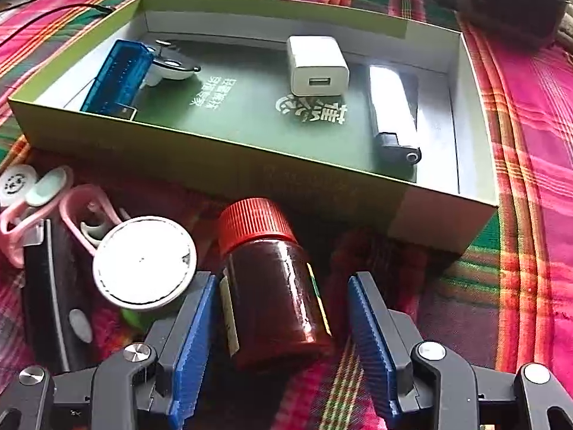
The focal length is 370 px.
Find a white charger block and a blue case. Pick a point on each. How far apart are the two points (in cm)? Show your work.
White charger block: pixel (318, 65), depth ≈ 19.3 cm
Blue case: pixel (119, 77), depth ≈ 17.8 cm
Difference in the image plane ≈ 10.8 cm
Depth difference = 19.3 - 17.8 = 1.5 cm
Total distance = √(difference in the image plane² + depth difference²) = √(10.8² + 1.5²) = 10.9 cm
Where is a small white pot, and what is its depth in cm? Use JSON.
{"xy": [13, 185], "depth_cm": 14.2}
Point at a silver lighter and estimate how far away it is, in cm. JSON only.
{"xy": [392, 113], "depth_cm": 18.3}
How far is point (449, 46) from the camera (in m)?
0.212
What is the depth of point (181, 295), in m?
0.105
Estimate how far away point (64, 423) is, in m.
0.062
